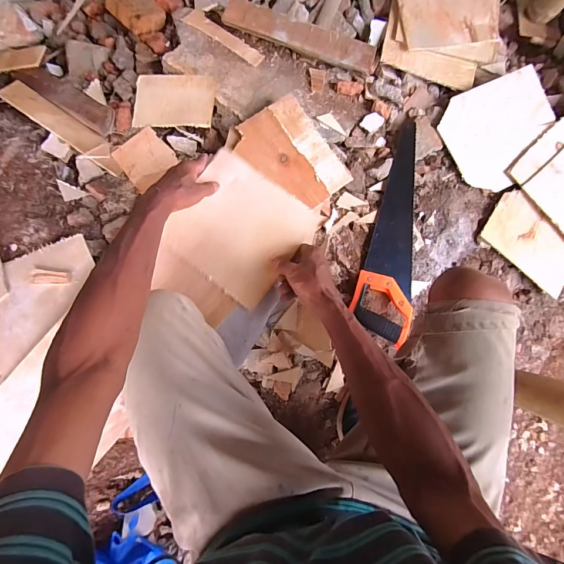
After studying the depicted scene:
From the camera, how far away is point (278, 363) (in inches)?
26.87

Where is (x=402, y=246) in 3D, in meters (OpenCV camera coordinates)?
(0.242, -0.073, 0.677)

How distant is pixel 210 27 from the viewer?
0.730 m

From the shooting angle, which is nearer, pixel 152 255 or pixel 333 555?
pixel 333 555

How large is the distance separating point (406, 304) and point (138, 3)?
0.846 meters

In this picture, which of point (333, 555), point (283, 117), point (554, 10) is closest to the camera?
point (333, 555)

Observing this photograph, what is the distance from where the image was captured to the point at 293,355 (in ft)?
2.268

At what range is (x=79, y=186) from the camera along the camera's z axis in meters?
0.680

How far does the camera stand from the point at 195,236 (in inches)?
22.81

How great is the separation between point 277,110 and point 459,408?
58.1 centimetres

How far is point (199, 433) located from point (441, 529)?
0.271m

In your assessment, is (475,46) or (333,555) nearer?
(333,555)

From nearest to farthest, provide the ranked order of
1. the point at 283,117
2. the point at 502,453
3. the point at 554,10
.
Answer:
1. the point at 502,453
2. the point at 283,117
3. the point at 554,10

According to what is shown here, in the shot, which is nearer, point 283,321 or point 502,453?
point 502,453

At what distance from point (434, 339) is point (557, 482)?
2.079ft

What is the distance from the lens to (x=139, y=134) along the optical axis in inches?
27.33

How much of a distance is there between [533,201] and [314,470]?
0.681 metres

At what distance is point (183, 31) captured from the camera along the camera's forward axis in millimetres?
723

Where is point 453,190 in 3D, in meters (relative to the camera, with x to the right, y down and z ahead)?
(0.362, -0.194, 0.706)

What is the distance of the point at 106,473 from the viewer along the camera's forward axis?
2.325ft

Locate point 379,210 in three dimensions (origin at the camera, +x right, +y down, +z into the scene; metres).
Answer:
(0.199, -0.147, 0.690)

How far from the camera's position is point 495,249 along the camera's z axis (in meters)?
0.705

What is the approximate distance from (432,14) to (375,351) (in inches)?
28.95
